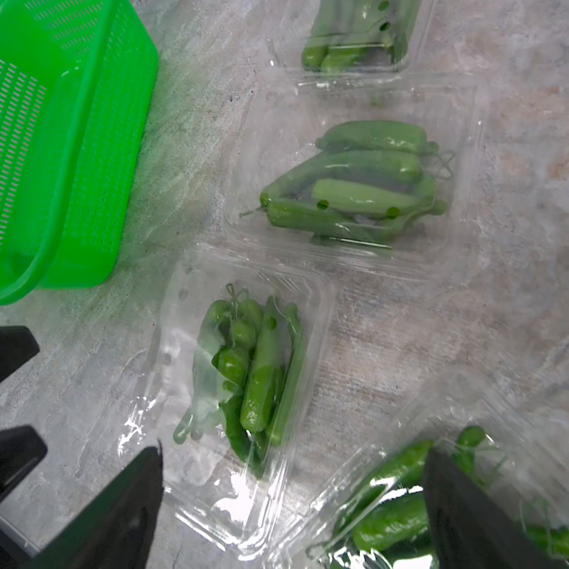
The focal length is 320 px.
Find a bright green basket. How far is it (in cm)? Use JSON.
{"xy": [14, 220], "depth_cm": 44.4}
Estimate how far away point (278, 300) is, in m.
0.29
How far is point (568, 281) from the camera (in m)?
0.22
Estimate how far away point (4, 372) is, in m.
0.16
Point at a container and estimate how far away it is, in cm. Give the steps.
Position in the image: (435, 101)
Edges: (238, 157), (473, 180)
Span in the image = √((473 - 238)² + (180 - 157)²) = 236 px
Actual span ≈ 22.5 cm
Depth = focal length · actual span / span in the image = 320 · 22.5 / 236 = 30.5 cm
